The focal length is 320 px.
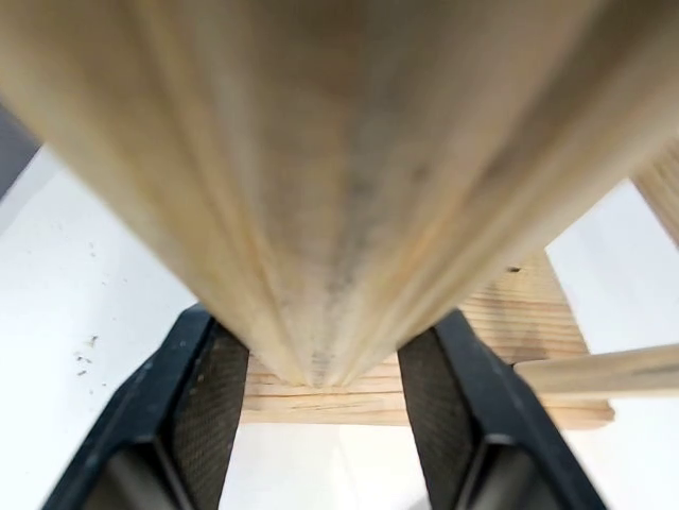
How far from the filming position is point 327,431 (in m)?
0.169

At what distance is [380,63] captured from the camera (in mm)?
36

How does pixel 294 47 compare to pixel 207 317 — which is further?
pixel 207 317

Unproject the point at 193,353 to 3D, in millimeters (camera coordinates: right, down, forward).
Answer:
(-27, 16, 63)

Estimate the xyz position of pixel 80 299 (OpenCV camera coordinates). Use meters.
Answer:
(-0.145, 0.015, 0.185)

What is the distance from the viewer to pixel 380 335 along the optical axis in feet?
0.234

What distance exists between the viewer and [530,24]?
3.4 centimetres

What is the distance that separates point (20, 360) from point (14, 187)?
126mm

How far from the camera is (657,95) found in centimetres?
3.9

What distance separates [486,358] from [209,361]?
2.16 inches

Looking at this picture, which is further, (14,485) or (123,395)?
(14,485)

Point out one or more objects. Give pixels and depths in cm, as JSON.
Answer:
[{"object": "held leg", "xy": [318, 181], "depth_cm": 4.5}, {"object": "board", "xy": [519, 328], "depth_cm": 18.1}]

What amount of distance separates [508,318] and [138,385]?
18.5 centimetres

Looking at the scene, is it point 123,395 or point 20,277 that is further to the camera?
point 20,277

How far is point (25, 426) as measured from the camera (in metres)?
0.149

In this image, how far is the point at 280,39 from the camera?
3.5cm

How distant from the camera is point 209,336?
67mm

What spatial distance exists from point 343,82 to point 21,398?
21.1cm
